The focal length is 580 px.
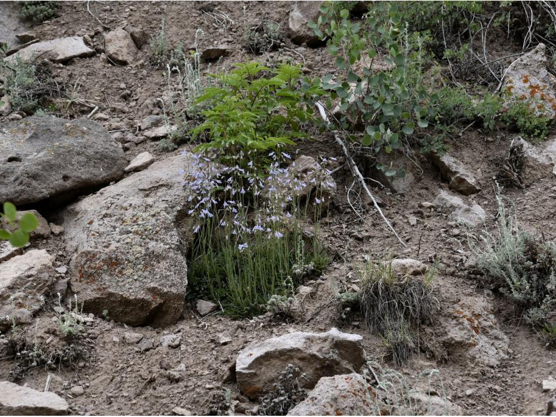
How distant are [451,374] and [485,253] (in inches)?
38.2

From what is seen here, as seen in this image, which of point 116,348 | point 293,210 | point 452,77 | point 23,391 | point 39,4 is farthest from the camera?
point 39,4

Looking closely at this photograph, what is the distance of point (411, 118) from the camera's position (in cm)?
526

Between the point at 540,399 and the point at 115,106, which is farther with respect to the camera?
the point at 115,106

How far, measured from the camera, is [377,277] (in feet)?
12.6

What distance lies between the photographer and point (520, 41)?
6.25m

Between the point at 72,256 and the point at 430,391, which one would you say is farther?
the point at 72,256

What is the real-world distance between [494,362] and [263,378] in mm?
1471

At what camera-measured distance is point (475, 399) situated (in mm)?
3352

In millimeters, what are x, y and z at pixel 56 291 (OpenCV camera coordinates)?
(-1579, 594, 4097)

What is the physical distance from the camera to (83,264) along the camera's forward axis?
13.7ft

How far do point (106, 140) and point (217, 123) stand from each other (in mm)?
1113

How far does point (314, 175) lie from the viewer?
4847 mm

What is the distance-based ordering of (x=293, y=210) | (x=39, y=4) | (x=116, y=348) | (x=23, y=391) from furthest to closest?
(x=39, y=4) > (x=293, y=210) > (x=116, y=348) > (x=23, y=391)

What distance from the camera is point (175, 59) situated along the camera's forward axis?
618 centimetres

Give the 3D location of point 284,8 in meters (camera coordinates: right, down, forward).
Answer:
(0.08, -2.35, 6.79)

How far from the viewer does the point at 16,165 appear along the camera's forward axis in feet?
15.3

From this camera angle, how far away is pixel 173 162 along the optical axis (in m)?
4.95

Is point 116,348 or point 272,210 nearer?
point 116,348

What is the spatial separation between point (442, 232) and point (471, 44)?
2.39m

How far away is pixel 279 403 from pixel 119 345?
1.27 metres

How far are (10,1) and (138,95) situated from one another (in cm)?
224

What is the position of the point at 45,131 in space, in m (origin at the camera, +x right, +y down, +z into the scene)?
(-2.01, -0.67, 4.97)
